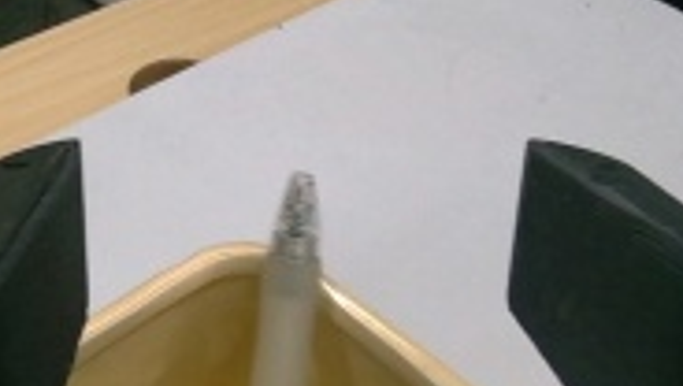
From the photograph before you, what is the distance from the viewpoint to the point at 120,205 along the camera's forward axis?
0.318 meters

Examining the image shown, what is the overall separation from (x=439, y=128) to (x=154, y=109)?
0.430ft

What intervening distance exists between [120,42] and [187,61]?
0.041m

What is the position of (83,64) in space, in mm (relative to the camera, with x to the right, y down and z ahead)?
(-136, -67, 410)

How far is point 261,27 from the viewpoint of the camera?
1.486ft

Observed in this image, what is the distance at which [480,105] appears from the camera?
0.394 m

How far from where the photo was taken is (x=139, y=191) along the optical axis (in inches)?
12.77

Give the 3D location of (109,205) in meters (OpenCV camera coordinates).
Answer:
(-0.094, 0.005, 0.317)

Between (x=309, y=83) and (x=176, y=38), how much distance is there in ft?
0.311

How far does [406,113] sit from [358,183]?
5.5 cm

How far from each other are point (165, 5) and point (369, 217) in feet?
0.675

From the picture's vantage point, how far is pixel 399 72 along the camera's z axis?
1.322ft

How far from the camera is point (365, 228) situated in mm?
327

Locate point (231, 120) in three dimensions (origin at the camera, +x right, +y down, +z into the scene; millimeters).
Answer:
(-50, -33, 362)

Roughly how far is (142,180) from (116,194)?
0.013 m

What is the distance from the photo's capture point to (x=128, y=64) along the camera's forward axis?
0.415 metres

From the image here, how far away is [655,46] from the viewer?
448 mm

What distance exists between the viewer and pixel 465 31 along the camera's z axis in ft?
1.431
